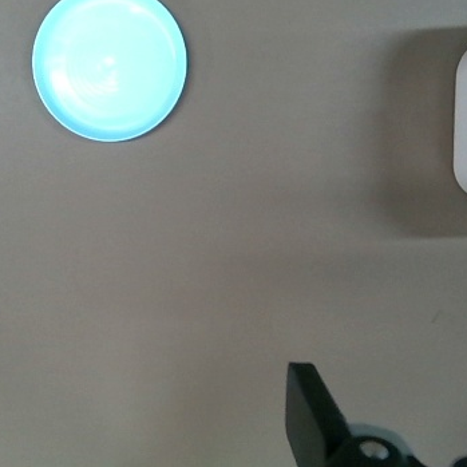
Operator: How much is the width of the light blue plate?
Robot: The light blue plate has a width of 0.186 m.
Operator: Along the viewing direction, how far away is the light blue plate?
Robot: Along the camera's viewing axis, the light blue plate is 0.627 m out.
